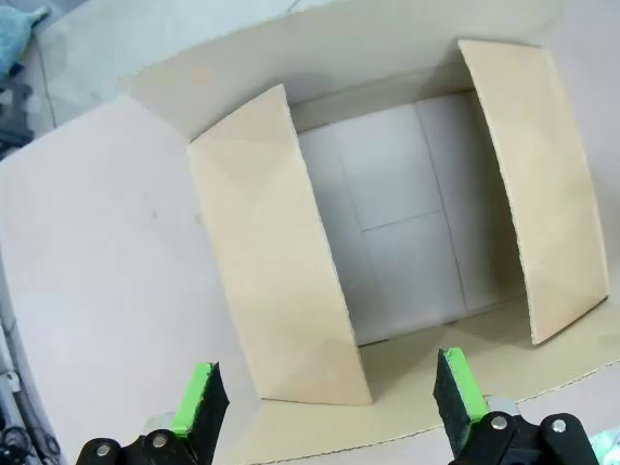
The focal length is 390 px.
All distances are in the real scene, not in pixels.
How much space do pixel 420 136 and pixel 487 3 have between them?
0.201 metres

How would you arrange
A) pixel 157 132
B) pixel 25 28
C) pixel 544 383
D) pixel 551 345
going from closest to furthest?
pixel 544 383
pixel 551 345
pixel 157 132
pixel 25 28

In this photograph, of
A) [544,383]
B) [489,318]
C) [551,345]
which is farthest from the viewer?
[489,318]

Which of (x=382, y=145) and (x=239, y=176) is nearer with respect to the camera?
(x=239, y=176)

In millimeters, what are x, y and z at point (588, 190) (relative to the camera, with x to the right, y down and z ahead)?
(248, -40, 289)

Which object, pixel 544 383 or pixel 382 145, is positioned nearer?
pixel 544 383

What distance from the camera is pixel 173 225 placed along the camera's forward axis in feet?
1.494

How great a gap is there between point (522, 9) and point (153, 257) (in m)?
0.465

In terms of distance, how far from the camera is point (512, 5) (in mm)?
223

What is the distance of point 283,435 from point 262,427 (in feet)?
0.102

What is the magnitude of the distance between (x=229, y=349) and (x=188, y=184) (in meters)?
0.204

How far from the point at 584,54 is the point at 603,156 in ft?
0.447

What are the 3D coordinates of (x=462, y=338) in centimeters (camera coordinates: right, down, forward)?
(14.7, 10.1, 34.9)

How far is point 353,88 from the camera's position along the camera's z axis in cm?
32.9

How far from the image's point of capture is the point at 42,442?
4.635 feet

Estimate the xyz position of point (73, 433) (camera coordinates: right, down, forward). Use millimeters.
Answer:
(-379, 319, 491)

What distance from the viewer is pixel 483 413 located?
0.096 meters

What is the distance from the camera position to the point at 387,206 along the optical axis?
1.379 feet

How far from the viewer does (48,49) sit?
56.05 inches

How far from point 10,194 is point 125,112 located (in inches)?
9.93

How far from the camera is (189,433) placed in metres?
0.100

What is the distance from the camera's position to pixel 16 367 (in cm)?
143.8

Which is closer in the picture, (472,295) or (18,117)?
(472,295)
